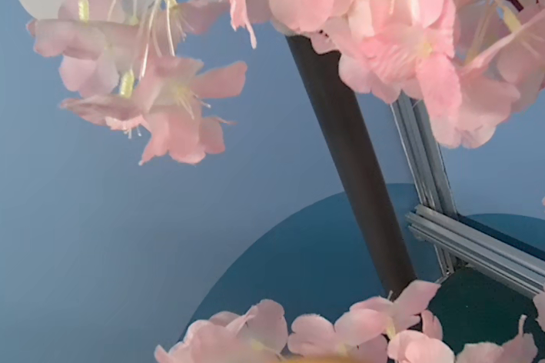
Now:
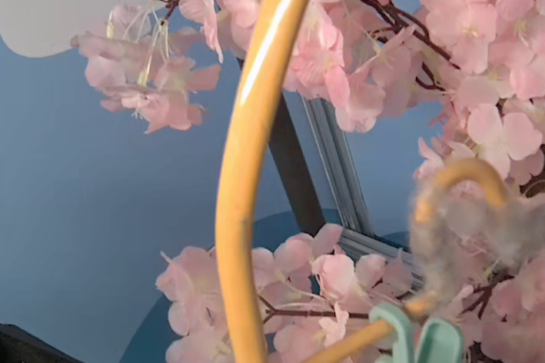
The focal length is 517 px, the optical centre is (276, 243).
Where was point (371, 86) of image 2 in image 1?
[496, 83]
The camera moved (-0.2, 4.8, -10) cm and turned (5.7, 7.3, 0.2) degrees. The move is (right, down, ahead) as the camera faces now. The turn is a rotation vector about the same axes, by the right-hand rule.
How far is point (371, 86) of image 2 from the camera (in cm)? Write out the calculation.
Match in image 1: (496, 83)
Lens distortion: small, but non-square pixels can throw off triangulation
Depth by eye: about 28.9 cm
